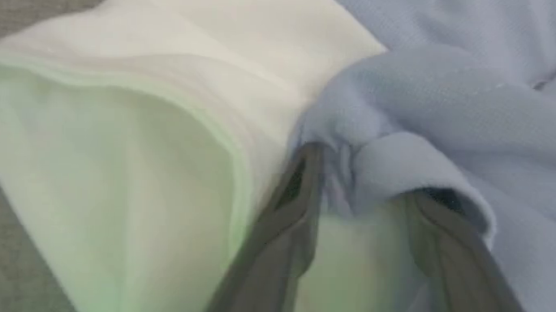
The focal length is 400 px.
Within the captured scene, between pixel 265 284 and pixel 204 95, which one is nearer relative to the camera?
pixel 265 284

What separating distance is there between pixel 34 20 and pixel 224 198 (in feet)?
0.233

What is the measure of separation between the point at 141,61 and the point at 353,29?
0.181 ft

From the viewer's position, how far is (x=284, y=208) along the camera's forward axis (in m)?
0.082

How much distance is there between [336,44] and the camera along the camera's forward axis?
0.107m

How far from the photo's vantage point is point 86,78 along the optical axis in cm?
9.4

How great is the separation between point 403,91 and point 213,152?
0.049m

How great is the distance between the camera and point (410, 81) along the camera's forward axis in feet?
0.313

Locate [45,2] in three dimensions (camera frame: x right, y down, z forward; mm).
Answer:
(-62, -42, 113)

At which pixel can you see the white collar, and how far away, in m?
(153, 76), 0.095 m

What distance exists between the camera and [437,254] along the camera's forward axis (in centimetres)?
7.0

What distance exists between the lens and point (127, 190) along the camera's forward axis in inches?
3.94

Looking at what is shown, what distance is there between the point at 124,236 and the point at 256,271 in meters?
0.043

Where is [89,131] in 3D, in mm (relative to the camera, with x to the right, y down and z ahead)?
(-44, -6, 100)

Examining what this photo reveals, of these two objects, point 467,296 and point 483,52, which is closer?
point 467,296

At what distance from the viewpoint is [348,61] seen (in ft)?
0.348

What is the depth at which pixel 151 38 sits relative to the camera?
0.333 feet
